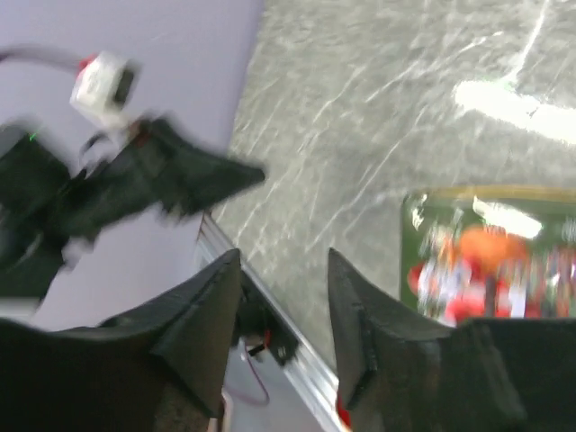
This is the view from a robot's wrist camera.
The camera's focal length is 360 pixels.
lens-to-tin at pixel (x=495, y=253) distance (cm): 29
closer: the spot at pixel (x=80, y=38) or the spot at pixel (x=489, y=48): spot at pixel (x=489, y=48)
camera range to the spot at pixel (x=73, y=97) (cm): 56
